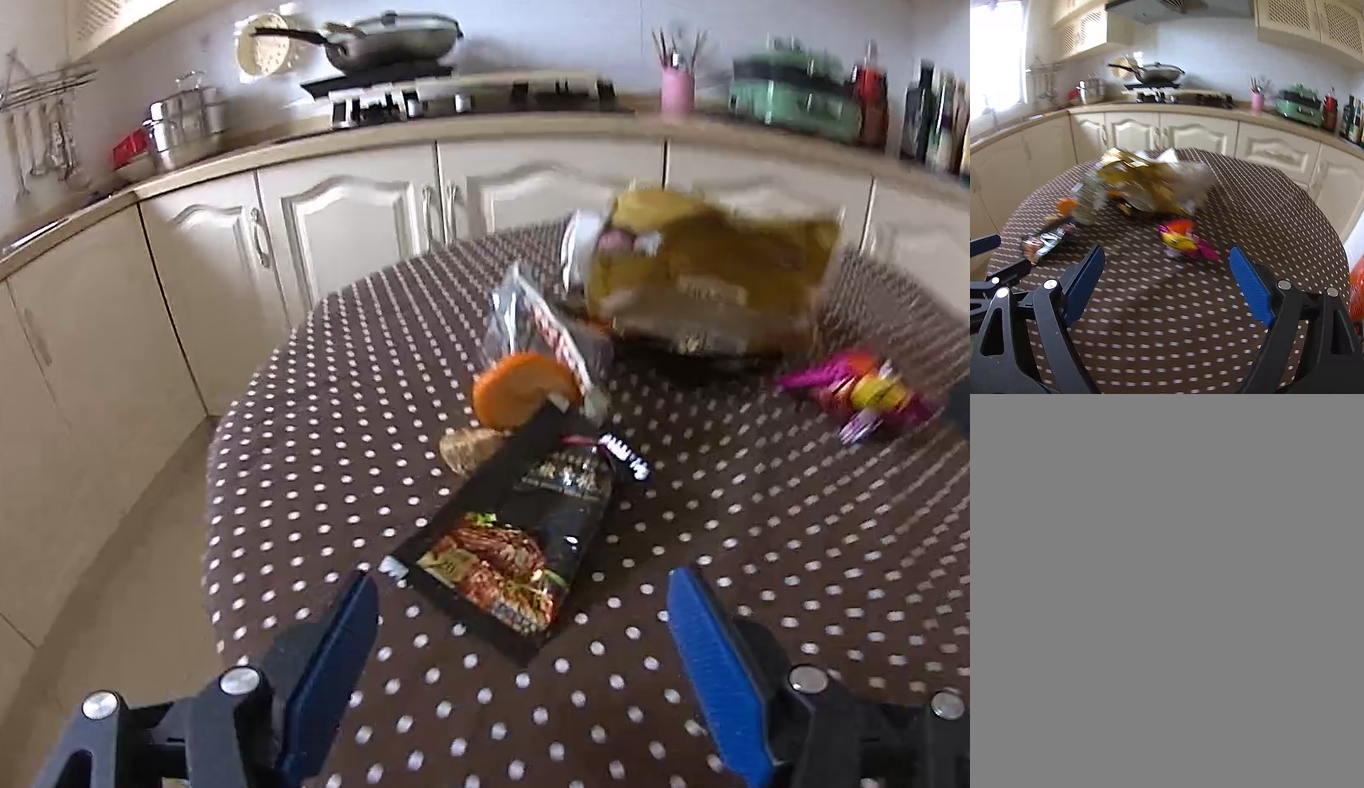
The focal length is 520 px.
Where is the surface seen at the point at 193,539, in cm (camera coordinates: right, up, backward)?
(-73.6, -34.3, -111.8)

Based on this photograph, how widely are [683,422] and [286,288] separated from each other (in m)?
1.09

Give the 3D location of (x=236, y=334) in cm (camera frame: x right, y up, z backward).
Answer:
(-64.2, 16.4, -122.9)

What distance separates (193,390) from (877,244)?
173.3cm

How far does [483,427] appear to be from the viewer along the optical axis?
0.22 m

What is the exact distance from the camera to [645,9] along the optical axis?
1052 millimetres

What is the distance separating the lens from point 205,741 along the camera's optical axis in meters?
0.05

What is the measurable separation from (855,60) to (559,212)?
42.15 inches

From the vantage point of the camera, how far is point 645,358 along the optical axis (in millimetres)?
262

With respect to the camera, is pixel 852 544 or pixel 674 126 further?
pixel 674 126

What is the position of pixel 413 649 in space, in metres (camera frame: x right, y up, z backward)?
(-0.022, -0.074, -0.138)

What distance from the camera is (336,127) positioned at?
113.6cm

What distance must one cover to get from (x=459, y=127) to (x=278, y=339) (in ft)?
2.20

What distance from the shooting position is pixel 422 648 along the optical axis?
138mm

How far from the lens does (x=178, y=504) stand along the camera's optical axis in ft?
4.01

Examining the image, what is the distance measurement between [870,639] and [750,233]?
6.56 inches

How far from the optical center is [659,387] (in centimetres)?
24.1

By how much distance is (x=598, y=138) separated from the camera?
81.5 centimetres

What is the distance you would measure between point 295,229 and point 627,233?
987mm

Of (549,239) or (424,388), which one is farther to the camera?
(549,239)

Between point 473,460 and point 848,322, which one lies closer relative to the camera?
point 473,460

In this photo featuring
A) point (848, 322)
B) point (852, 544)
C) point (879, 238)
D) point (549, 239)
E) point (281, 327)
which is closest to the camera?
point (852, 544)

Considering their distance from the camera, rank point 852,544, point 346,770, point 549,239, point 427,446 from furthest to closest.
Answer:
1. point 549,239
2. point 427,446
3. point 852,544
4. point 346,770
